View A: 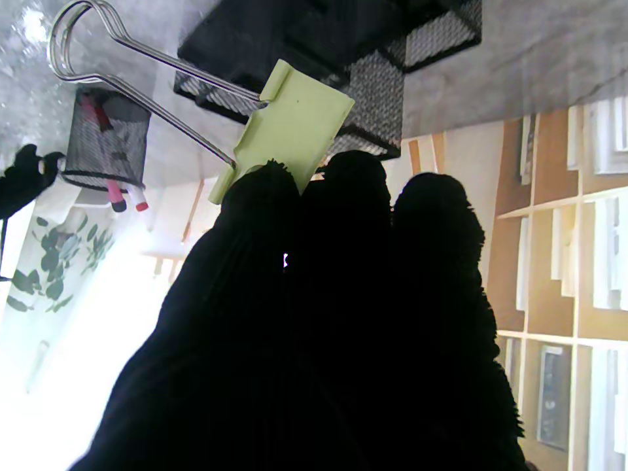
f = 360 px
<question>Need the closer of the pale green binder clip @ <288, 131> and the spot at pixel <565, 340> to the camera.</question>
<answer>the pale green binder clip @ <288, 131></answer>
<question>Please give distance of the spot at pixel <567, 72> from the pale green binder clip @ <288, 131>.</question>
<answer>approx. 11.8 in</answer>
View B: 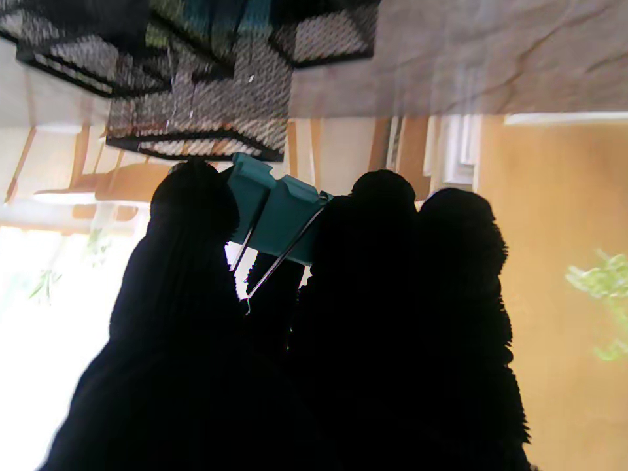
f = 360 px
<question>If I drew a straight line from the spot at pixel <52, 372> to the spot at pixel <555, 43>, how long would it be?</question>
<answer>approx. 24.2 in</answer>
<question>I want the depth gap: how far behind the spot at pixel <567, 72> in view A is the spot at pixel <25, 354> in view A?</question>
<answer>approx. 27.4 in</answer>
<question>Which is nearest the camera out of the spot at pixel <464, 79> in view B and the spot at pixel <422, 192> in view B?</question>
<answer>the spot at pixel <464, 79> in view B</answer>
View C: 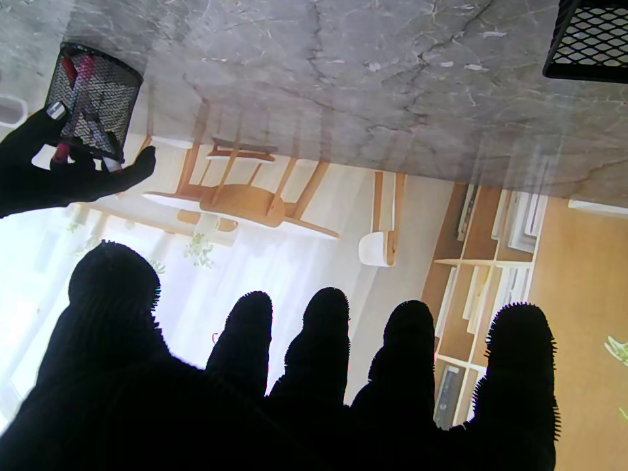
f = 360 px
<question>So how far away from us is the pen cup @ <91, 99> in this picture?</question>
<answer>approx. 14.3 in</answer>
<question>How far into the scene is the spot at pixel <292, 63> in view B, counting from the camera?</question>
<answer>approx. 8.6 in</answer>
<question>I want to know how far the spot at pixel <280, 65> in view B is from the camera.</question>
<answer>approx. 8.3 in</answer>
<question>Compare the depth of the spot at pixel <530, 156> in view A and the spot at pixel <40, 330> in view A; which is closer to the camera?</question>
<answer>the spot at pixel <530, 156> in view A</answer>
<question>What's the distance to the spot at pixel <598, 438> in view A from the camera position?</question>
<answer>approx. 10.3 in</answer>
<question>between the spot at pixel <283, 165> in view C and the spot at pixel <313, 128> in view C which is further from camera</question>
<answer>the spot at pixel <283, 165> in view C</answer>
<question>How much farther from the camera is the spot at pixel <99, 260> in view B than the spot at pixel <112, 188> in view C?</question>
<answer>3.2 in</answer>
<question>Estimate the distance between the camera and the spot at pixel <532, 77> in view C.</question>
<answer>approx. 8.6 in</answer>
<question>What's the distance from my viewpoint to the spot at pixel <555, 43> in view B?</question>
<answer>approx. 9.3 in</answer>
